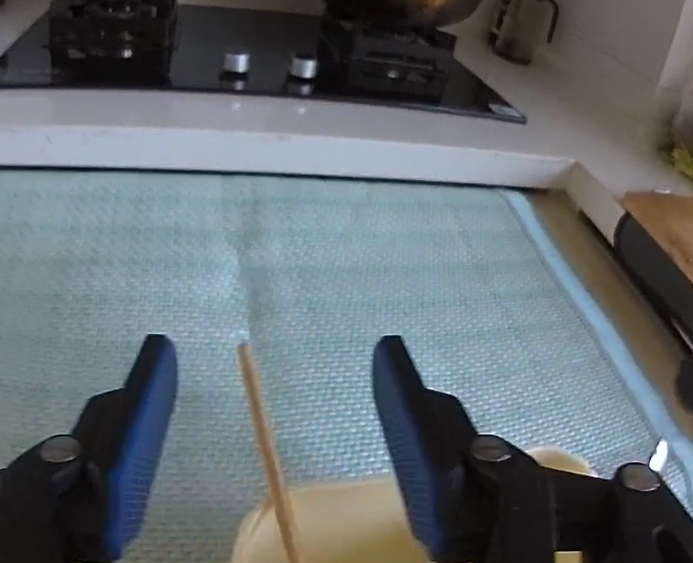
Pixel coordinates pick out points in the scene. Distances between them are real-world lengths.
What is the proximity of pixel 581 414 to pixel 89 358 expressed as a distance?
15.64 inches

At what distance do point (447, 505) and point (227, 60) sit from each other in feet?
2.065

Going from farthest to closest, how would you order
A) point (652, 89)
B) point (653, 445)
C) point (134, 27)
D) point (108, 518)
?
point (652, 89) → point (134, 27) → point (653, 445) → point (108, 518)

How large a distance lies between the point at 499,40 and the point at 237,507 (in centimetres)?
105.9

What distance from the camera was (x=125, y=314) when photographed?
38.2 cm

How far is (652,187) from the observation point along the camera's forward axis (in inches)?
25.71

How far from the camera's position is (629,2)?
2.449 ft

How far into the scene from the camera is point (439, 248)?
54.0cm

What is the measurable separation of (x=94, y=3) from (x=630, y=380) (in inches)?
32.26

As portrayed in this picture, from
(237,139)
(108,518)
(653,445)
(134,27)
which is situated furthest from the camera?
(134,27)

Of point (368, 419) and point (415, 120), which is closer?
point (368, 419)

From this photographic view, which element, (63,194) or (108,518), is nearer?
(108,518)

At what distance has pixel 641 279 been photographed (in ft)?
1.806

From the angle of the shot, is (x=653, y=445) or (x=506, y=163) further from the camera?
(x=506, y=163)

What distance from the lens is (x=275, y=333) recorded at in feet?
1.348

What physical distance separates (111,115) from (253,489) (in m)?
0.406

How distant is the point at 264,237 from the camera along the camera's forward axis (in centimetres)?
49.0

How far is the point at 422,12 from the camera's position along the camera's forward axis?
671 millimetres

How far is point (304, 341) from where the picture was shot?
1.348 feet

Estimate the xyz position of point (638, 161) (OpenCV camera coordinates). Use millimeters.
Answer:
(468, -170, 718)

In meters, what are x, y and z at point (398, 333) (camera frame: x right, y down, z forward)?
(0.044, 0.044, 0.441)

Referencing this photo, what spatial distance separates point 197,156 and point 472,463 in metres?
0.502

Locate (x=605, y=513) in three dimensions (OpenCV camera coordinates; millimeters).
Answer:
(44, 40, 74)
